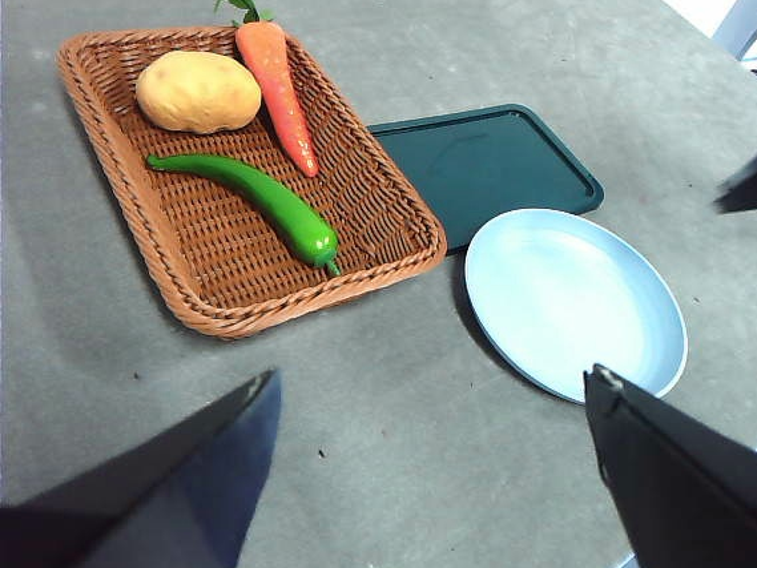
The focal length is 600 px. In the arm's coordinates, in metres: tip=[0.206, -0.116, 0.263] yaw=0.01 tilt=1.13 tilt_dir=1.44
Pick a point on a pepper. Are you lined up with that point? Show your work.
Pepper: pixel (250, 189)
Going straight down, the gripper lands: below the picture
Gap right in the picture ≈ -0.084 m
Gap up in the picture ≈ 0.277 m
Picture right, in the arm's axes = (cos(yaw), sin(yaw)) = (cos(0.01), sin(0.01)) = (1.000, 0.010)
Picture up, in the arm's axes = (-sin(yaw), cos(yaw)) = (-0.010, 1.000)
Move = gap right × picture right + gap up × picture up = -0.084 × (1.000, 0.010) + 0.277 × (-0.010, 1.000) = (-0.087, 0.276) m
Goal = tip + move = (0.206, -0.116) + (-0.087, 0.276) = (0.119, 0.160) m
Distance to move = √((-0.087)² + 0.276²) = 0.289 m
Lined up (within 0.02 m)? 0.289 ≥ 0.02, so no
